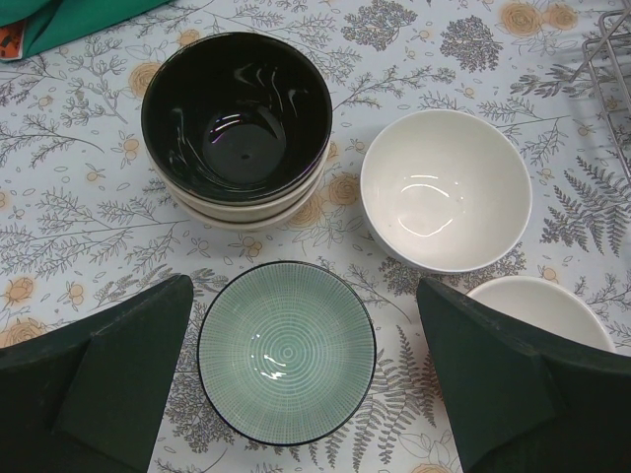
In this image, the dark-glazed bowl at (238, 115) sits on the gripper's left.
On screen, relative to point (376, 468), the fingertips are higher.
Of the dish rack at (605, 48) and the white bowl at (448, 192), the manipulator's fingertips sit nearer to the white bowl.
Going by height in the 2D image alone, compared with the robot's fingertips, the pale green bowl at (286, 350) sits lower.
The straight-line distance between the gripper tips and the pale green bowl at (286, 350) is 15.9 centimeters.
